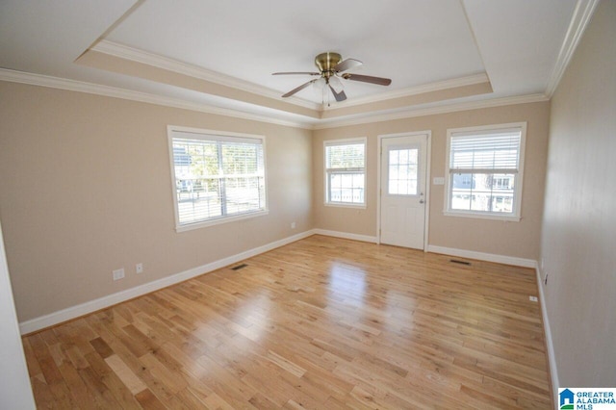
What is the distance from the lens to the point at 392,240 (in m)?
5.32

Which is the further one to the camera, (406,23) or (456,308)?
(456,308)

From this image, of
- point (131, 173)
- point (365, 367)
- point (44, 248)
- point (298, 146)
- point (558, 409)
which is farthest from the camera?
point (298, 146)

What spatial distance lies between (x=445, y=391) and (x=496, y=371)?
502 mm

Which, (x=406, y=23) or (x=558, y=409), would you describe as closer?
(x=558, y=409)

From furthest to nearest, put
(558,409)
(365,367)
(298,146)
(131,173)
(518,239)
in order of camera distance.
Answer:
1. (298,146)
2. (518,239)
3. (131,173)
4. (365,367)
5. (558,409)

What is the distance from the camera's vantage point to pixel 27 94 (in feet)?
8.41

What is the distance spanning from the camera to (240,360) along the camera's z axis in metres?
2.25

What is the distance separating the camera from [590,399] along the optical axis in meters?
1.15

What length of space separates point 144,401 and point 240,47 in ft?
10.1

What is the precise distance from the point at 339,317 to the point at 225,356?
1.18 meters

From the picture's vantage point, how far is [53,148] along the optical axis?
272 cm

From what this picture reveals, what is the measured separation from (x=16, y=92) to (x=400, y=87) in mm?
4480

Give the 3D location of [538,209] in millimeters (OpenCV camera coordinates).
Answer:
(3340, 63, 3902)

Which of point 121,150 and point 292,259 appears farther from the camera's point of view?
point 292,259

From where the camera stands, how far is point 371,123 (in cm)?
525

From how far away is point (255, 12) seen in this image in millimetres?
2109

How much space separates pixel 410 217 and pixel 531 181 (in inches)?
72.1

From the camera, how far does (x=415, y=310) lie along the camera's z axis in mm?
2953

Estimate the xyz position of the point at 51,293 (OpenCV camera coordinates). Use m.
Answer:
(-2.66, 0.91, 2.79)

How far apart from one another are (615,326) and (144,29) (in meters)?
3.43

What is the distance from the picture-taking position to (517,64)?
267cm

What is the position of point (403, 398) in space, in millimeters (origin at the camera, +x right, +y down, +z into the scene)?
(657, 1331, 1849)
